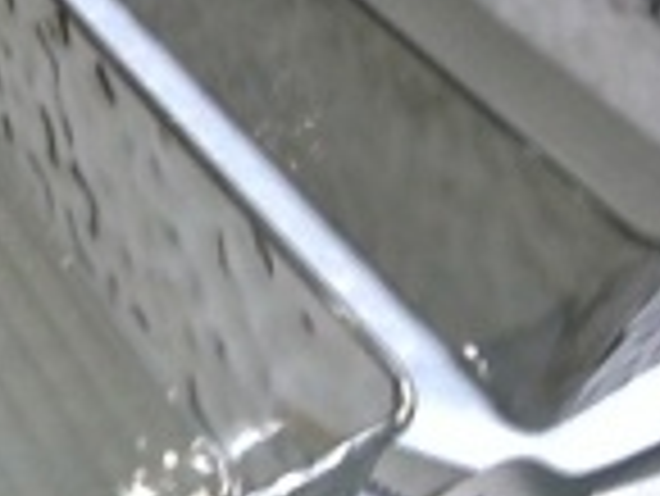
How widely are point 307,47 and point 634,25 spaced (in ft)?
0.497

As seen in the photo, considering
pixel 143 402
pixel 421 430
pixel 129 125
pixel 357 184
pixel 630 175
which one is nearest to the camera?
pixel 129 125

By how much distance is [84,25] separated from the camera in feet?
0.769

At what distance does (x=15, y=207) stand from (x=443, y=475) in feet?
0.465

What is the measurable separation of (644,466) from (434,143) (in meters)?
0.101

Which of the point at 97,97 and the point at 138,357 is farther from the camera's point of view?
the point at 138,357

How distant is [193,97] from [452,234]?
118 millimetres

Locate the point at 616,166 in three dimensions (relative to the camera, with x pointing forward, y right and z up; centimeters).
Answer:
(37.6, 10.3, 3.1)

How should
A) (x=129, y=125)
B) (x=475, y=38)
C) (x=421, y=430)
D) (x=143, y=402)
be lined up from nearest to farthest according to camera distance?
(x=129, y=125)
(x=143, y=402)
(x=421, y=430)
(x=475, y=38)

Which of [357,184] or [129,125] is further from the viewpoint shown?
[357,184]

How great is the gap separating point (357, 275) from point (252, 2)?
0.092 metres

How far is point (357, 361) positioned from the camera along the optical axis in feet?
0.629

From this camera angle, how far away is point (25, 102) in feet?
0.905

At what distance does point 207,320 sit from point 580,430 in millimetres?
116

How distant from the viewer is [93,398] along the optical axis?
9.87 inches

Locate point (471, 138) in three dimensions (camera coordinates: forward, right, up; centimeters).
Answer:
(25.6, 3.5, 2.8)

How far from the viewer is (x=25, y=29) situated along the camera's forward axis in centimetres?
26.1

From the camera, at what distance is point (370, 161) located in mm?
291

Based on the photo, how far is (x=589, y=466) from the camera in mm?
280

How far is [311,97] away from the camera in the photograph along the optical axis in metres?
0.302

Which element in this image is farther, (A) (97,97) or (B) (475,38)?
(B) (475,38)

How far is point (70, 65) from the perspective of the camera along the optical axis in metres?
0.247

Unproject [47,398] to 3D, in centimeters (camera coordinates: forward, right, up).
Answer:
(24.7, -7.2, -3.8)
